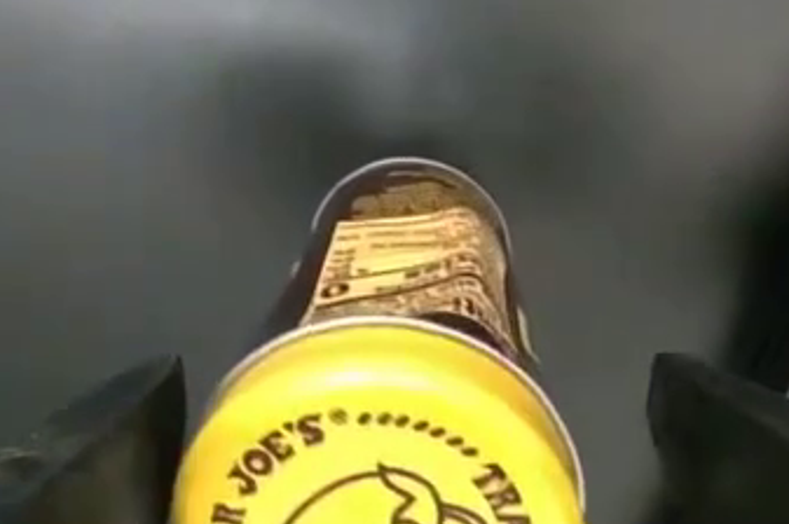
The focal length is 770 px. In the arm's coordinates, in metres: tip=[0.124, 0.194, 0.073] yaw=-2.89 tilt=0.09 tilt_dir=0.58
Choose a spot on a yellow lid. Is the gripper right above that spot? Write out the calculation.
Yellow lid: pixel (380, 511)
Going straight down, the gripper lands at: (439, 397)
Error right in the image ≈ -0.007 m
Error up in the image ≈ 0.001 m
Image right, in the arm's axes = (cos(yaw), sin(yaw)) = (cos(-2.89), sin(-2.89)) = (-0.969, -0.249)
Image up, in the arm's axes = (-sin(yaw), cos(yaw)) = (0.249, -0.969)
Move = error right * image right + error up * image up = -0.007 * (-0.969, -0.249) + 0.001 * (0.249, -0.969) = (0.007, 0.001) m
Goal = tip + move = (0.124, 0.194) + (0.007, 0.001) = (0.131, 0.195) m
Length of the move = sqrt(0.007^2 + 0.001^2) = 0.007 m
Lined up (within 0.02 m)? 0.007 < 0.02, so yes
